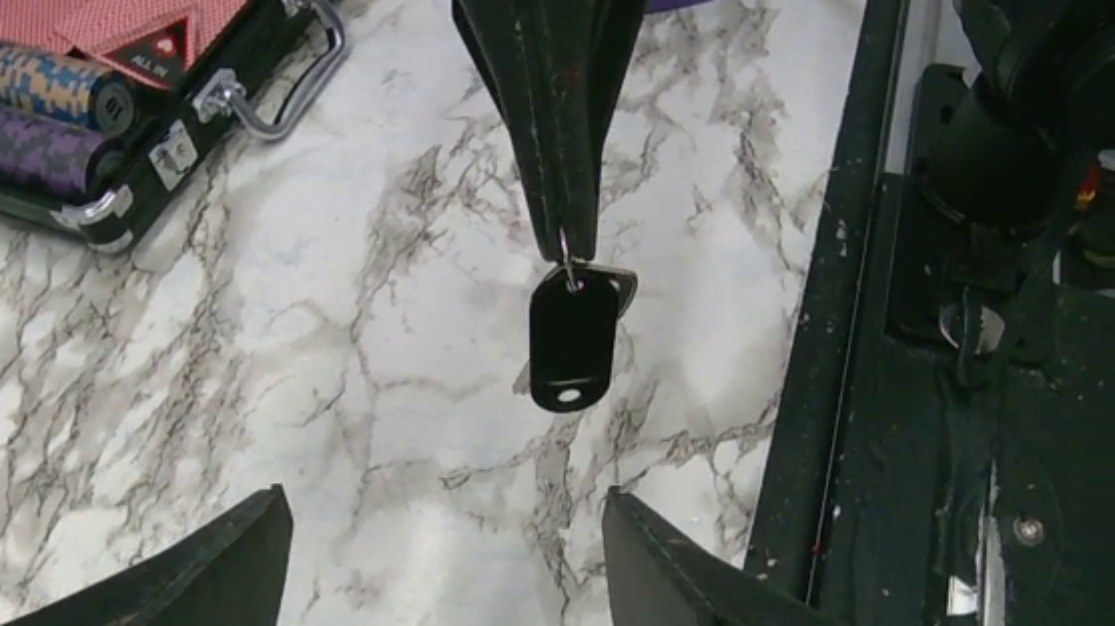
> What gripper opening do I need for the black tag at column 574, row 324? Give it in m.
About 0.02 m.
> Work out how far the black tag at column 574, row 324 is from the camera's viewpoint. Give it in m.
About 0.19 m.
